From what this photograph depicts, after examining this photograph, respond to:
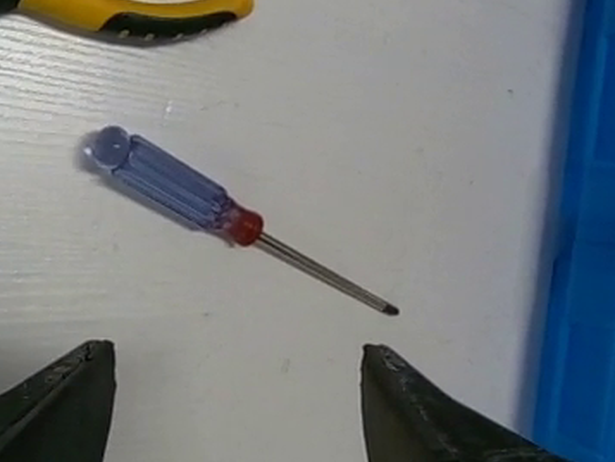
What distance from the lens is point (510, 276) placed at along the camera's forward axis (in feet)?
1.264

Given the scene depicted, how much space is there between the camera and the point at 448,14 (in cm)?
33.4

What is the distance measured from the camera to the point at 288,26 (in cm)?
28.2

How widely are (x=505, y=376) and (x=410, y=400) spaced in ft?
1.020

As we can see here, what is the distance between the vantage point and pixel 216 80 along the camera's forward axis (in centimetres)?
26.5

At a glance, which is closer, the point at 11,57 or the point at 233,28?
the point at 11,57

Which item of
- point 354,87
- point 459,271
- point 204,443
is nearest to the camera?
point 204,443

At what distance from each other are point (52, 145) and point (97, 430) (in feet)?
0.434

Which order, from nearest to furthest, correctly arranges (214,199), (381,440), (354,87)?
(381,440) < (214,199) < (354,87)

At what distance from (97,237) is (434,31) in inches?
7.39

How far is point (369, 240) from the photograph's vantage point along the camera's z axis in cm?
32.0

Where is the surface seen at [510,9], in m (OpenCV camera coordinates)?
(0.103, -0.112, 0.360)

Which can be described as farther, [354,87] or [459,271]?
[459,271]

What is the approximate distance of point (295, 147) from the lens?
29.0 cm

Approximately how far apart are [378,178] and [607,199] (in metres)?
0.133

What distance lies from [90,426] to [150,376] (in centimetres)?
14.1

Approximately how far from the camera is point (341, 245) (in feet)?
1.018

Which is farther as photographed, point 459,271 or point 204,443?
point 459,271

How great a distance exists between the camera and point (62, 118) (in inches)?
9.10

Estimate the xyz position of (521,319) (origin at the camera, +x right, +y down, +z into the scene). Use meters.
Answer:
(0.123, 0.051, 0.395)

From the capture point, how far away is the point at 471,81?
34.9 cm

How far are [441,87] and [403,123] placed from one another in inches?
1.16

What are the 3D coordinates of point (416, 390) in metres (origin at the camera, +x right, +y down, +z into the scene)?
(0.018, 0.026, 0.112)
